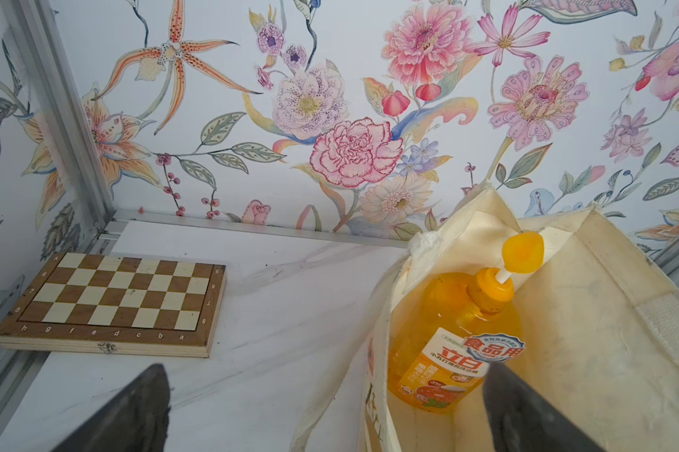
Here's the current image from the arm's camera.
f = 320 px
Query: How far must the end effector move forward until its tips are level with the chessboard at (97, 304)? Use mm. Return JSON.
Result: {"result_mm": 249}
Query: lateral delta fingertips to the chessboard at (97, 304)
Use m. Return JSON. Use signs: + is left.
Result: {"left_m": 0.298}
